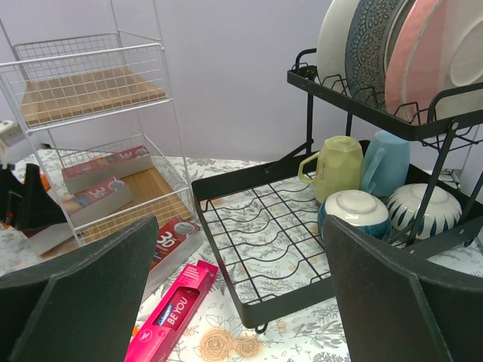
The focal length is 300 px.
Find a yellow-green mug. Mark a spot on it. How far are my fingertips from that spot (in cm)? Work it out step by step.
Where the fingertips would meet: at (238, 222), depth ~ 14.9 cm
Yellow-green mug: at (339, 173), depth ~ 50.2 cm
Ahead = object depth - fingertip depth = 50.2 - 14.9 = 35.3 cm
Right of the fingertips ~ 16.8 cm
Down from the fingertips ~ -3.8 cm
Total distance = sqrt(ahead**2 + right**2 + down**2) = sqrt(35.3**2 + 16.8**2 + (-3.8)**2) = 39.3 cm
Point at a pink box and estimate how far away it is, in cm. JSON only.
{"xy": [153, 343], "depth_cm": 34.3}
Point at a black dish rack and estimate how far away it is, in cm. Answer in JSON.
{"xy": [252, 186], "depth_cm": 60.9}
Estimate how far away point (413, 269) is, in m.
0.078
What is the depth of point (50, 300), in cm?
6.7
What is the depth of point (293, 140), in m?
0.721
